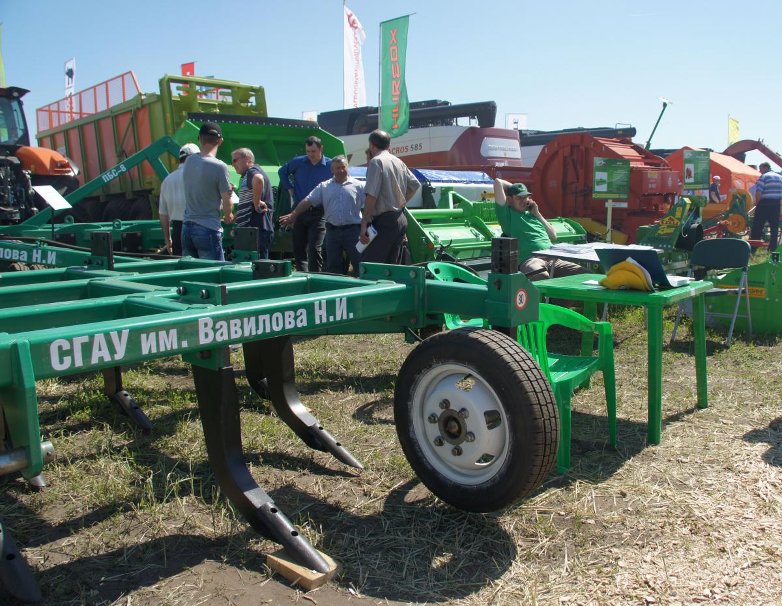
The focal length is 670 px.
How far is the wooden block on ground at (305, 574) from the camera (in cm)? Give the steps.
Opposite edges: (267, 566), (338, 567)
Actual size ≈ 22.5 cm
Size in pixels = √((338 − 267)² + (567 − 566)²) = 71 px
Distance = focal length × actual size / size in pixels = 670 × 22.5 / 71 = 212.3 cm
